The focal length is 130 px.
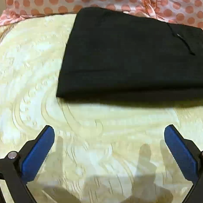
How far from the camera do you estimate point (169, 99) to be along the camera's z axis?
0.481ft

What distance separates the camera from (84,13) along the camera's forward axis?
0.23m

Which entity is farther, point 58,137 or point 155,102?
point 155,102

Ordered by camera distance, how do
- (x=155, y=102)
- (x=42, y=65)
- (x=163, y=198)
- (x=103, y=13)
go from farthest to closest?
1. (x=103, y=13)
2. (x=42, y=65)
3. (x=155, y=102)
4. (x=163, y=198)

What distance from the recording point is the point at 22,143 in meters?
0.12

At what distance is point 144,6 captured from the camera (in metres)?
0.31

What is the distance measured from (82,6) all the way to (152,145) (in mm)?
358

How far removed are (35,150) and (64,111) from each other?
0.07 meters

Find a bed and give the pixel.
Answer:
(1, 99)

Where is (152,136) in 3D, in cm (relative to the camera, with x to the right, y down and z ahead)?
(5.5, 3.9, 13.6)

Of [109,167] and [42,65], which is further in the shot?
[42,65]

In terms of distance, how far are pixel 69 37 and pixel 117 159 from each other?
0.19 metres

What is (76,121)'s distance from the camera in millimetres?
141

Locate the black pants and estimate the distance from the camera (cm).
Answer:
(138, 56), 17.9 cm

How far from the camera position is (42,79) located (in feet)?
0.56

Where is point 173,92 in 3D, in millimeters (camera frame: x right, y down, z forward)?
(87, -9, 145)

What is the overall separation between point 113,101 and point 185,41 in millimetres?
208

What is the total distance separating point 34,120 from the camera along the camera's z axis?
0.447 feet

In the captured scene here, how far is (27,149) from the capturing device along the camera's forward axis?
0.08 m
